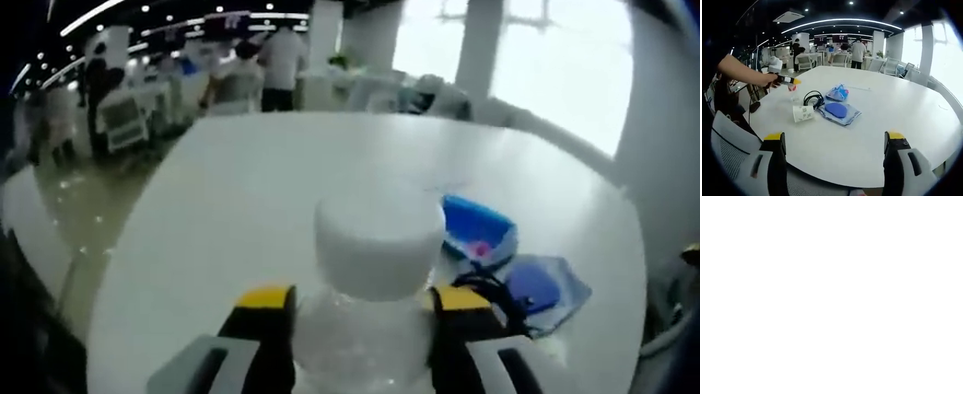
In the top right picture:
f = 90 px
Which has more distance from the camera: the counter at (898, 111) or the paper cup at (802, 113)?
A. the counter
B. the paper cup
A
What would you say the width of the paper cup at (802, 113) is?
A. 30 millimeters
B. 15 millimeters
C. 59 millimeters
C
